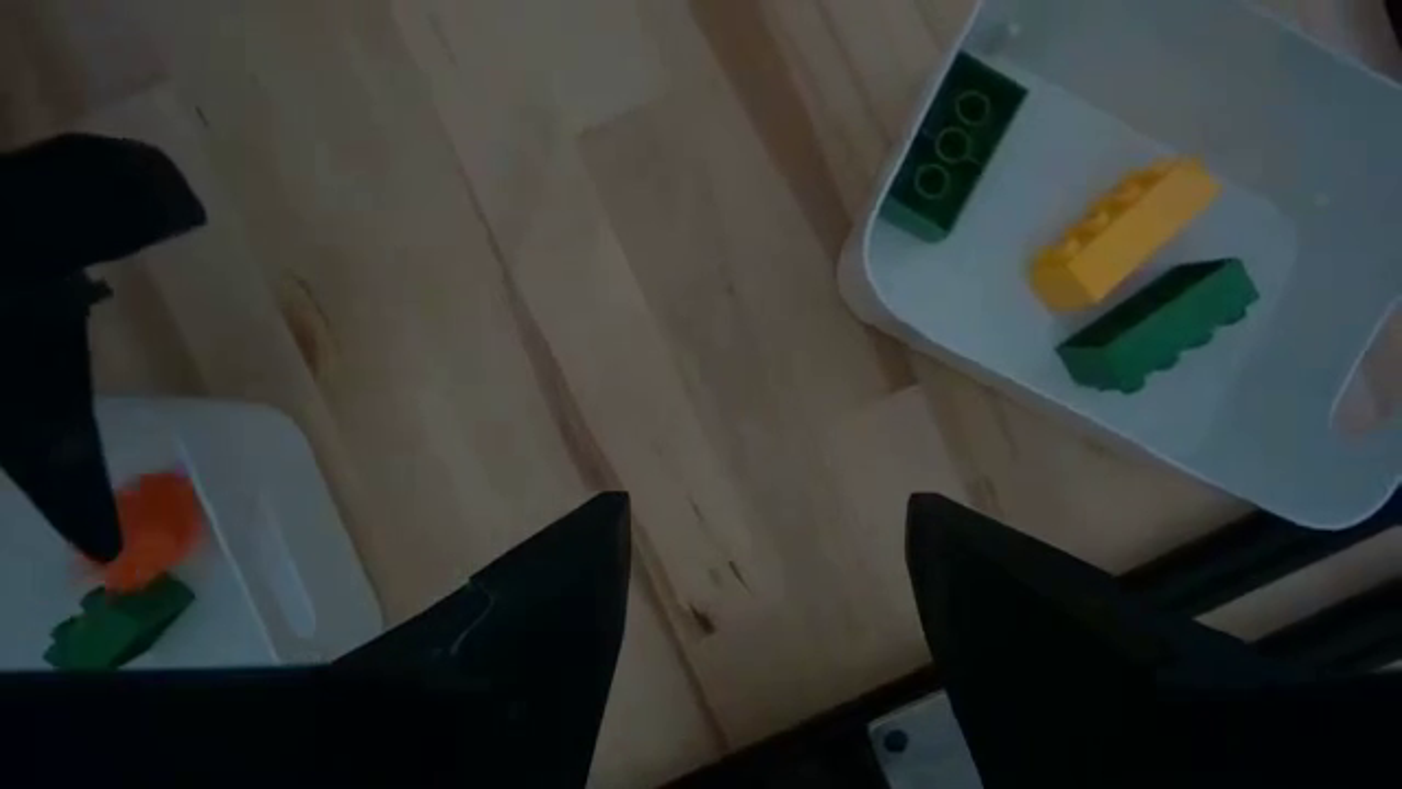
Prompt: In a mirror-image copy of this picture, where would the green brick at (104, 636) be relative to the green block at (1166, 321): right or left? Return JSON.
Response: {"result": "right"}

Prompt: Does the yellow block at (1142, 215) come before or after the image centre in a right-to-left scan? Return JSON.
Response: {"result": "before"}

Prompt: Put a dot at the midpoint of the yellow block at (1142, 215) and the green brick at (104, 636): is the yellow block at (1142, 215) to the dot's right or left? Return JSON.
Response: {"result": "right"}

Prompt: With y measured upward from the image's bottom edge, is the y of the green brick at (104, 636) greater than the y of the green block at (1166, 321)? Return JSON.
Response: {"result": "no"}

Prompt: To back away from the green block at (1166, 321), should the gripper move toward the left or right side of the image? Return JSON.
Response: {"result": "left"}

